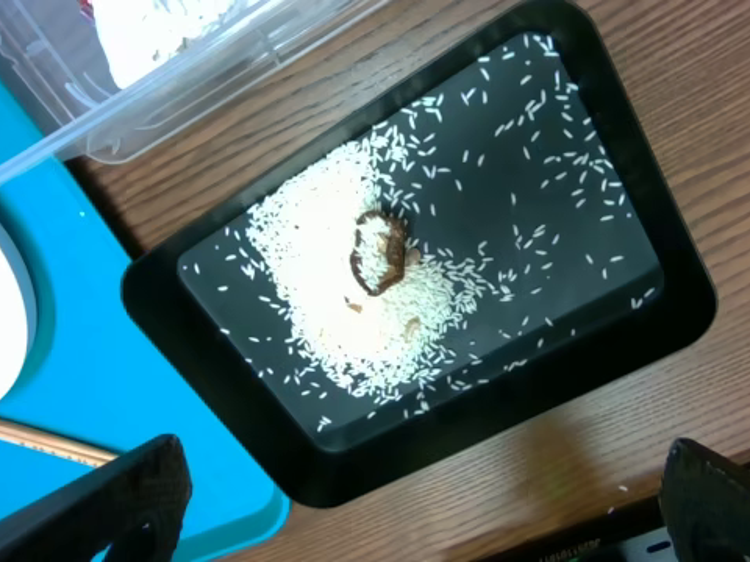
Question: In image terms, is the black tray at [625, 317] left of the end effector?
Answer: Nope.

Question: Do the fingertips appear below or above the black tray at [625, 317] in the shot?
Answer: Below.

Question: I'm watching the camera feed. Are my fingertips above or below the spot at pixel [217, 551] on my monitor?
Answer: Above.

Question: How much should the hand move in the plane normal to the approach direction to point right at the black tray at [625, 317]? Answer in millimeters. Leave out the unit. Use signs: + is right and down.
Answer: [119, 73]

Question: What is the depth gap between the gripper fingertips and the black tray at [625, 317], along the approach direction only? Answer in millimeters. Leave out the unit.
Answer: 191

